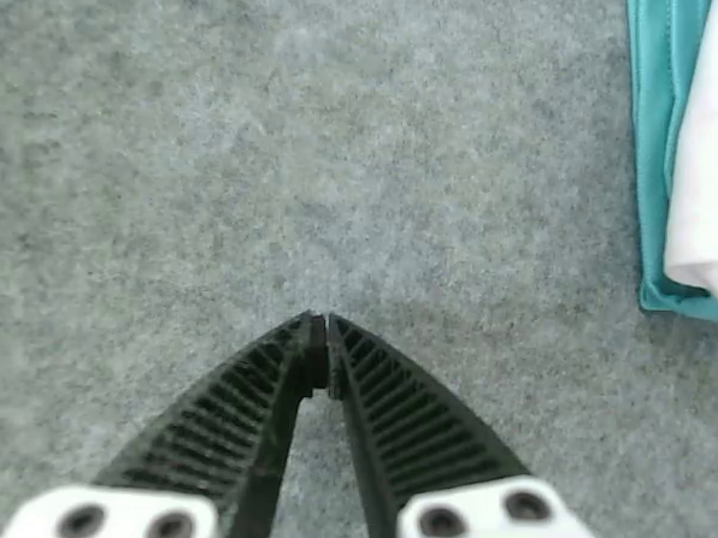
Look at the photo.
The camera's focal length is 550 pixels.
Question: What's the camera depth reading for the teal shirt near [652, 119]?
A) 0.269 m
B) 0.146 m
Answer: B)

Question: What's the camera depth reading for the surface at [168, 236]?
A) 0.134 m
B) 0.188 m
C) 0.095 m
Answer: A)

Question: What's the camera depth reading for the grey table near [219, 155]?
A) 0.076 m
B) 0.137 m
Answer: B)

